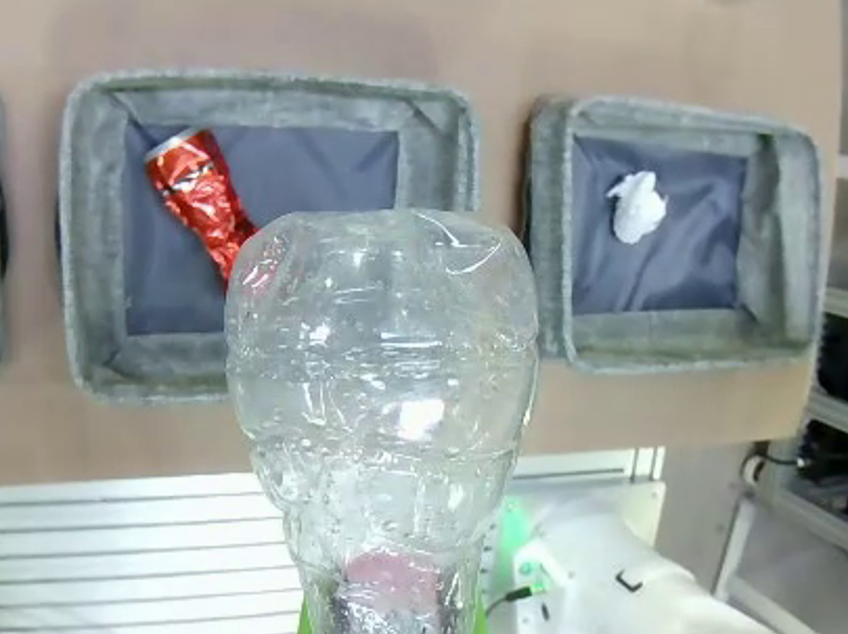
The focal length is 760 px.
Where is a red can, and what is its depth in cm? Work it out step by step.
Pixel: (189, 172)
Endpoints: (180, 221), (233, 187)
Size in pixels = sqrt((233 - 180)^2 + (221 - 187)^2) = 63 px
Actual size: about 4.4 cm
Depth = focal length * actual size / size in pixels = 760 * 4.4 / 63 = 53.1 cm
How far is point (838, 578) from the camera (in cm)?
214.9
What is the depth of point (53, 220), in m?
0.521
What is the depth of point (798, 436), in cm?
171.9
